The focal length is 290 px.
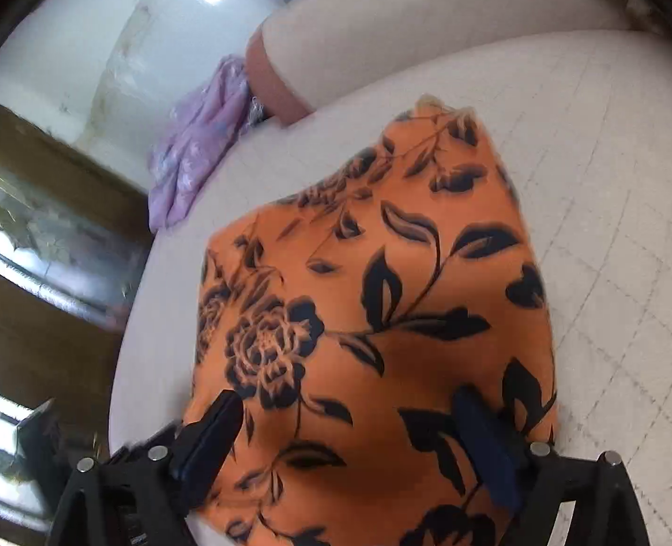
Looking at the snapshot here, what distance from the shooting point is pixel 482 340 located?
0.091 meters

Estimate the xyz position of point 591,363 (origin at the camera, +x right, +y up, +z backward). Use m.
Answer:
(0.112, -0.035, -0.087)

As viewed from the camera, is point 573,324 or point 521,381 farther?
point 573,324

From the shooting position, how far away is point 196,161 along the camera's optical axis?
58.7cm

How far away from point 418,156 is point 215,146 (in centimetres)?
57.6

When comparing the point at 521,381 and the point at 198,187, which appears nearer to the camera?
the point at 521,381

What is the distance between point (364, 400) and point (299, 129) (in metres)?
0.498

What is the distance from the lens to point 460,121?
0.141 meters

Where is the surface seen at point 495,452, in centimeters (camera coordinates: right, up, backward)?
(4.6, -4.9, -6.2)

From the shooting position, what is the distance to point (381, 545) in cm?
7.5

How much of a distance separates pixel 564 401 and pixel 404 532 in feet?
0.284

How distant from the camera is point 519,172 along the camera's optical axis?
0.537 ft

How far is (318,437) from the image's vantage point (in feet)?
0.361

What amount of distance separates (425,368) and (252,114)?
2.141 feet

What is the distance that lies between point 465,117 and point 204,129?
606 millimetres

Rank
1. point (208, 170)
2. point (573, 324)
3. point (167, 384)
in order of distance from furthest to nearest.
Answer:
point (208, 170), point (167, 384), point (573, 324)

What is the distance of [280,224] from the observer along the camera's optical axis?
19.5 cm

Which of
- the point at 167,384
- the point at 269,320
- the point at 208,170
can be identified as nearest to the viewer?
the point at 269,320

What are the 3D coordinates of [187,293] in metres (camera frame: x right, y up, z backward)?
(-0.231, -0.027, -0.415)

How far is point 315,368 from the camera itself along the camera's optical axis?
123 mm

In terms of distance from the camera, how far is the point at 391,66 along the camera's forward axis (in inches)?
15.52

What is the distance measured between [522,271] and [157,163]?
2.702ft
